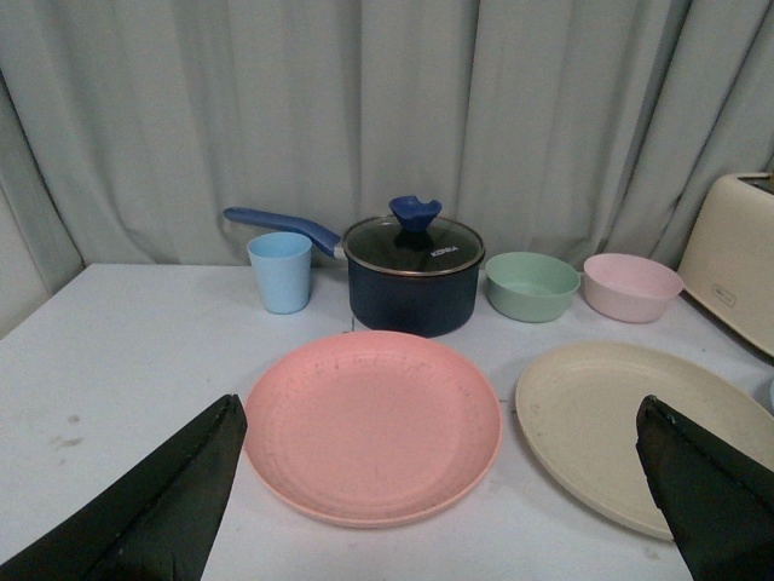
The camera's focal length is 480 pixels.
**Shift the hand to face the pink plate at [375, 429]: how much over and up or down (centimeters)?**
Left: 1.9 centimetres / down: 25.8 centimetres

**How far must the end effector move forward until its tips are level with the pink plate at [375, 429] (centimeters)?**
About 24.8 centimetres

